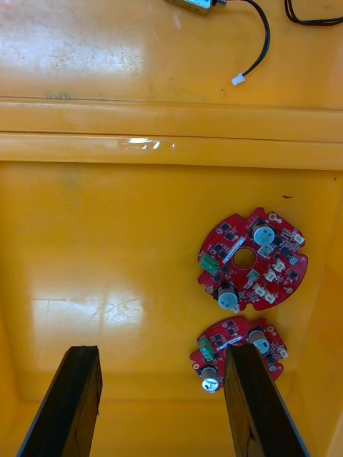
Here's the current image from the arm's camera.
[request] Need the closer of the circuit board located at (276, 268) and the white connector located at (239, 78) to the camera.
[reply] The white connector.
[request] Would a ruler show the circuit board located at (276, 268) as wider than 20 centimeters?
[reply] No.
